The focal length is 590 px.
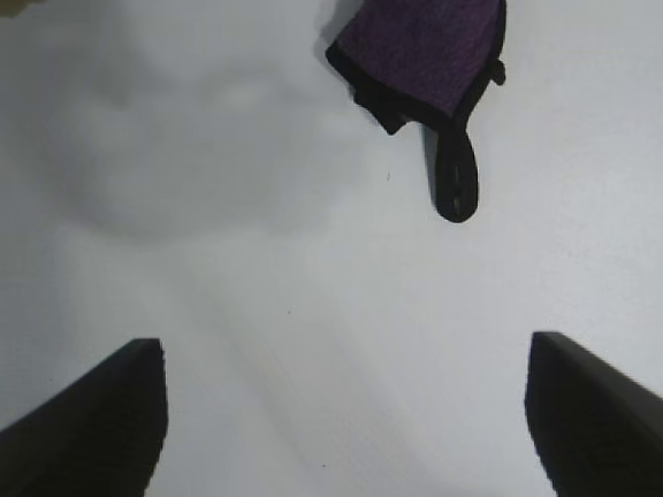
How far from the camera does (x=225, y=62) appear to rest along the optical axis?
247 millimetres

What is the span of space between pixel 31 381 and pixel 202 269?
4.00 inches

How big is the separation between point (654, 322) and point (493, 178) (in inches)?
3.74

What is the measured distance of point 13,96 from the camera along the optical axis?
0.260m

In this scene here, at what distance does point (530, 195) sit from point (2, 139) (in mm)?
232

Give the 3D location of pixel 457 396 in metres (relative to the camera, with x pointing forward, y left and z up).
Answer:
(0.274, -0.058, -0.068)

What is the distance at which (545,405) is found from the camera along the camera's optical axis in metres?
0.114

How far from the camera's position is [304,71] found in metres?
0.245

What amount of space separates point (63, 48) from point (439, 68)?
0.160m

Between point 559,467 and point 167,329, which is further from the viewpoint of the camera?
point 167,329

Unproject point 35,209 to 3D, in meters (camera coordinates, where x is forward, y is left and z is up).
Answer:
(0.270, 0.134, 0.018)

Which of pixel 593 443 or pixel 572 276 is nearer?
pixel 593 443

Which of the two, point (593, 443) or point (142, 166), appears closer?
point (593, 443)

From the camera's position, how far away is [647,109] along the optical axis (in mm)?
235

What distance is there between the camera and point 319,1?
0.237 m

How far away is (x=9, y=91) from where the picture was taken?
0.851ft

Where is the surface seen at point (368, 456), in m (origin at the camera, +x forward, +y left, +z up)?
(0.284, -0.018, -0.098)

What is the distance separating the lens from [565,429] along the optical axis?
106 millimetres

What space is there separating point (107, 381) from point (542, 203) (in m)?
0.200

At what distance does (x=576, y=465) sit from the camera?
0.103m

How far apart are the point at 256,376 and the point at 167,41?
6.08 inches
